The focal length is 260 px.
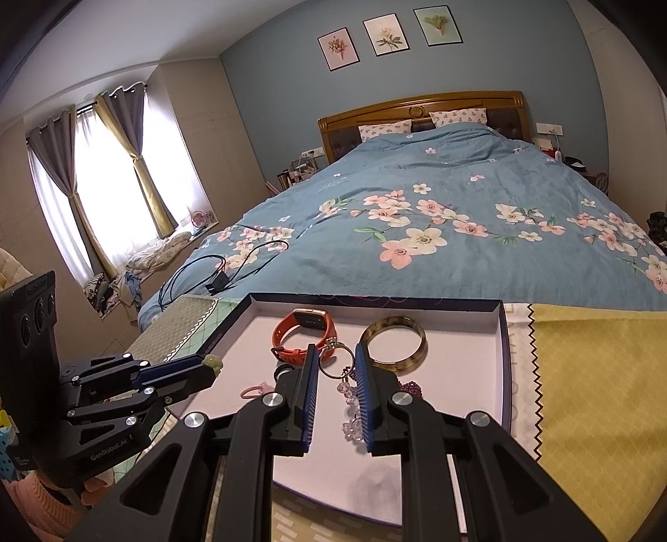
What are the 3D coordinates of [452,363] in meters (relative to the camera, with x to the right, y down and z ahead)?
(0.100, 0.063, 0.195)

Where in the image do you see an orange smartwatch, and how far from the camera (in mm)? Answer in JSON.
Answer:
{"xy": [306, 329], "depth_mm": 285}

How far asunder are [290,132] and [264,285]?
2.37 metres

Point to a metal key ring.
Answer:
(335, 360)

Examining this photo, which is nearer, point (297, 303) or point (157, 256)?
point (297, 303)

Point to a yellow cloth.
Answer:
(584, 375)

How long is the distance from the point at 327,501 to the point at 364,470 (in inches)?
1.38

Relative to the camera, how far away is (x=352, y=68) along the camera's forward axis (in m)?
1.60

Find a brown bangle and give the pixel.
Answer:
[394, 342]

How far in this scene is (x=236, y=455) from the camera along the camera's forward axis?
0.178ft

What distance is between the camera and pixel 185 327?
0.37 m

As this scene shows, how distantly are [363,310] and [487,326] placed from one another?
12.6 cm

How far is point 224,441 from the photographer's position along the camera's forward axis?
0.07 m

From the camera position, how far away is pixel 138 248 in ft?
6.30

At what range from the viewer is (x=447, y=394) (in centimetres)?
17.4

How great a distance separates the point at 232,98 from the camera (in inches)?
84.48

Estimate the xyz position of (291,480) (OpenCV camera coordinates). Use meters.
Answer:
(-0.032, 0.142, 0.150)

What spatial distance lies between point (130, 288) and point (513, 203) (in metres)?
2.39

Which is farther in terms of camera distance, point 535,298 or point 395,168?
point 395,168

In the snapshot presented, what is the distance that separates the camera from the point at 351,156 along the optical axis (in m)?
1.67

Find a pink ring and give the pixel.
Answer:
(254, 392)

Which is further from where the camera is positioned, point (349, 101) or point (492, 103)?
point (349, 101)
